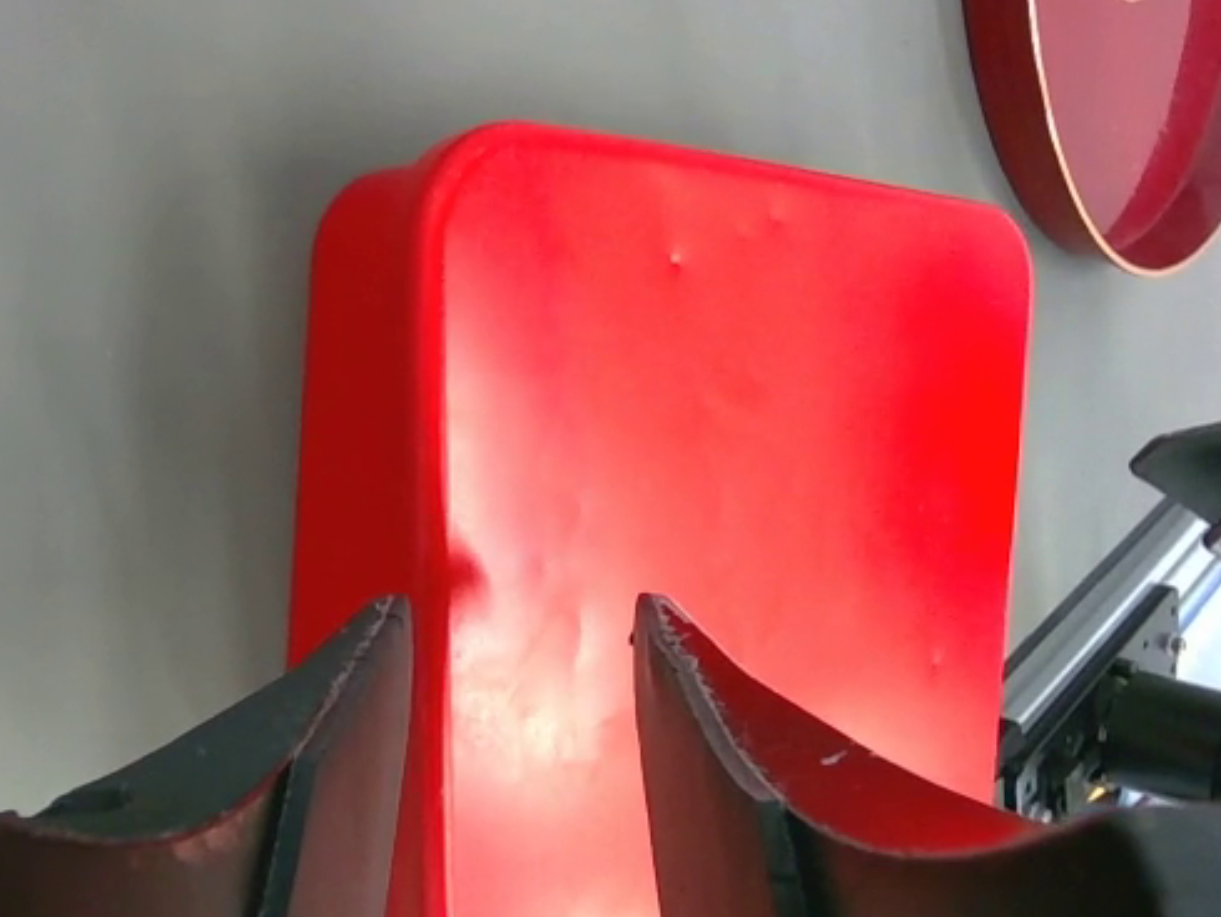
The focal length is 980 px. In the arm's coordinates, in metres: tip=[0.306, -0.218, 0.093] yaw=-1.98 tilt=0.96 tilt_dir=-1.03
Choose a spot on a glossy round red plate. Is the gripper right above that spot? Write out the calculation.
Glossy round red plate: pixel (1130, 18)
Going straight down, the gripper lands at: (462, 601)
Error right in the image ≈ 0.398 m
Error up in the image ≈ 0.186 m
Image right, in the arm's axes = (cos(yaw), sin(yaw)) = (cos(-1.98), sin(-1.98)) = (-0.398, -0.917)
Image up, in the arm's axes = (-sin(yaw), cos(yaw)) = (0.917, -0.398)
Move = error right * image right + error up * image up = 0.398 * (-0.398, -0.917) + 0.186 * (0.917, -0.398) = (0.012, -0.439) m
New position = tip + move = (0.306, -0.218) + (0.012, -0.439) = (0.318, -0.657) m
Length of the move = sqrt(0.012^2 + (-0.439)^2) = 0.439 m
Lined up (within 0.02 m)? 0.439 >= 0.02, so no
